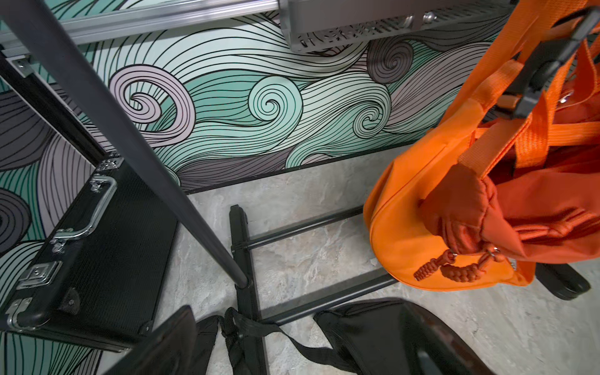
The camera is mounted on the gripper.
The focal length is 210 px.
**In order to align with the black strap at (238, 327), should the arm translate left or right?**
Left

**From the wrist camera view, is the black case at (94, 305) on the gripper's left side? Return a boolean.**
True

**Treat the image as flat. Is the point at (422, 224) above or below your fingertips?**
Above

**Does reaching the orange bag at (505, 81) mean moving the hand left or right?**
Right

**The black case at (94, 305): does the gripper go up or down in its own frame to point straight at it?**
Down

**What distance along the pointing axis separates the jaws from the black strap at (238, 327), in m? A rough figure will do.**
0.17m

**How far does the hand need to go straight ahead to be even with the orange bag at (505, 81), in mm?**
150mm

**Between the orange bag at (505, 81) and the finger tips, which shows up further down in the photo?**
The finger tips

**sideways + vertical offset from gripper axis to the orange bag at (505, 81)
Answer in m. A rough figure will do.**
Right: 0.19m; up: 0.09m

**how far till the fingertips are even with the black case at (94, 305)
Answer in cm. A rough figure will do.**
13cm

